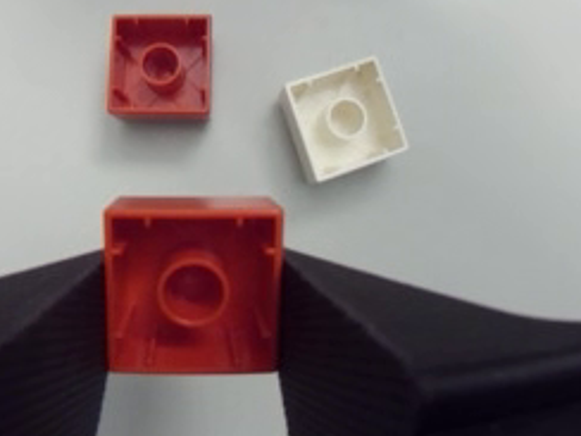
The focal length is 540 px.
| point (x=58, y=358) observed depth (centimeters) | 6.9 |
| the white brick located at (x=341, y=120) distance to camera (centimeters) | 16.9 |
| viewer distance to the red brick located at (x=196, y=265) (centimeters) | 10.3 |
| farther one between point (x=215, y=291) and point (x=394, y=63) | point (x=394, y=63) |
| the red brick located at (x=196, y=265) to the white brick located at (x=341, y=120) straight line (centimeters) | 8.4 |
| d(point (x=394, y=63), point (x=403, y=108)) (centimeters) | 1.7 |
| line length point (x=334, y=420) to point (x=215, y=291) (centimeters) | 4.1 |
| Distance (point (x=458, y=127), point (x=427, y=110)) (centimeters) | 1.4 |
